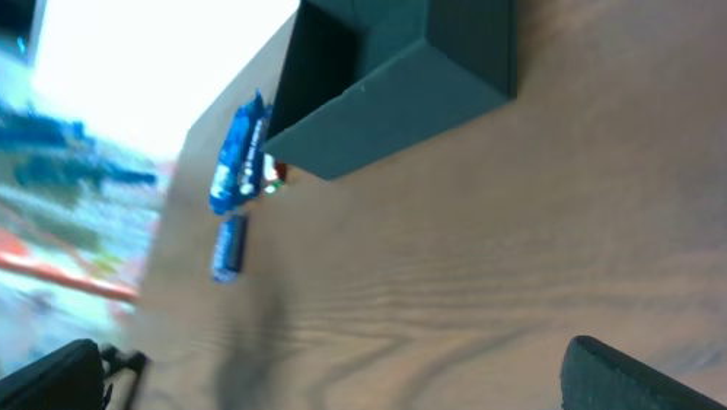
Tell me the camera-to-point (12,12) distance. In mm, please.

1049 mm

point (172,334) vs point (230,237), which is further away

point (172,334)

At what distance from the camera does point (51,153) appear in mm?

1118 mm

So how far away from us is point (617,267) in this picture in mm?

221 mm

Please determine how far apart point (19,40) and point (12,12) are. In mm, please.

66 mm

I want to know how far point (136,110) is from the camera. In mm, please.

1088 mm

